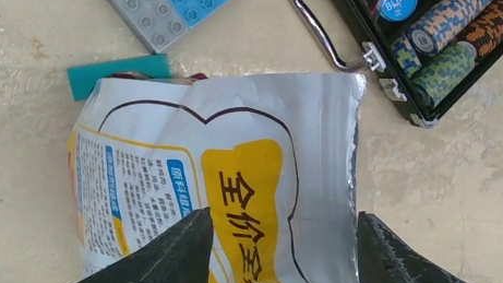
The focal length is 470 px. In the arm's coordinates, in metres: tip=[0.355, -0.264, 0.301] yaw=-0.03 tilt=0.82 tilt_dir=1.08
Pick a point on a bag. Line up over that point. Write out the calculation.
Bag: at (254, 184)
Where the gripper would land: (241, 193)
Gap right in the picture ≈ 0.004 m
Gap up in the picture ≈ 0.004 m
Picture right, in the arm's axes = (cos(yaw), sin(yaw)) = (cos(-0.03), sin(-0.03)) = (1.000, -0.030)
Picture up, in the arm's axes = (-sin(yaw), cos(yaw)) = (0.030, 1.000)
Move = gap right × picture right + gap up × picture up = 0.004 × (1.000, -0.030) + 0.004 × (0.030, 1.000) = (0.004, 0.004) m
Target = tip + move = (0.355, -0.264) + (0.004, 0.004) = (0.359, -0.260) m
Distance to move = √(0.004² + 0.004²) = 0.006 m
Lined up already (within 0.02 m)? 0.006 < 0.02, so yes
